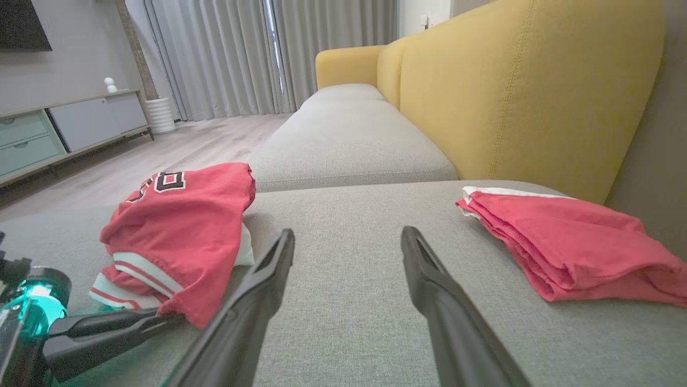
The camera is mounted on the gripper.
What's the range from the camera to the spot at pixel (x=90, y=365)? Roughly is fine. 0.16 metres.
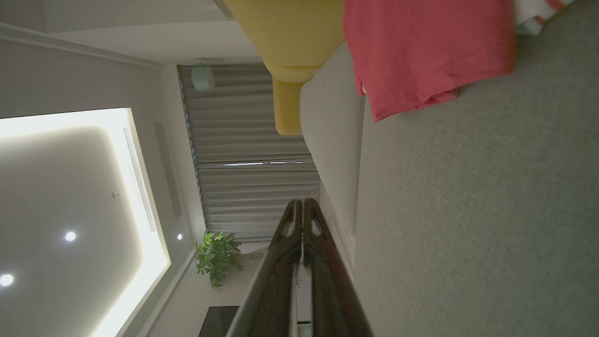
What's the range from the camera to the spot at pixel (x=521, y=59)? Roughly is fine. 0.12 metres.
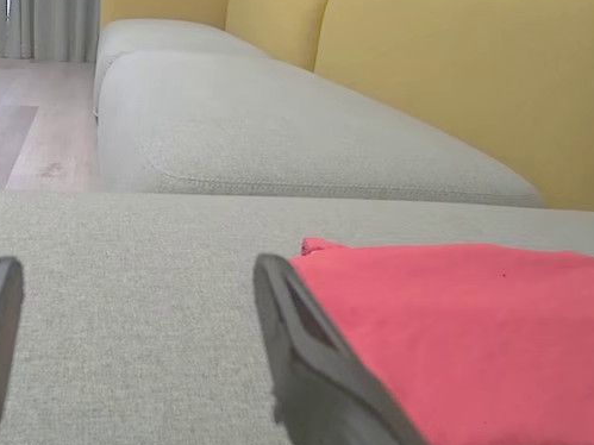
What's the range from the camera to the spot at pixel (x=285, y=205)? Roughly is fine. 0.51 metres.
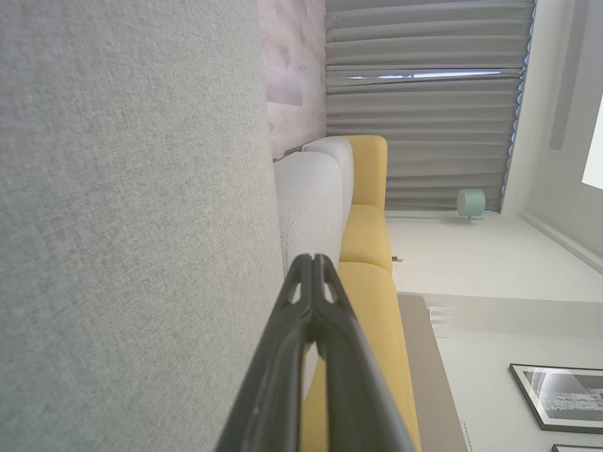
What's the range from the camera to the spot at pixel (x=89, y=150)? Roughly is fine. 0.12 metres.
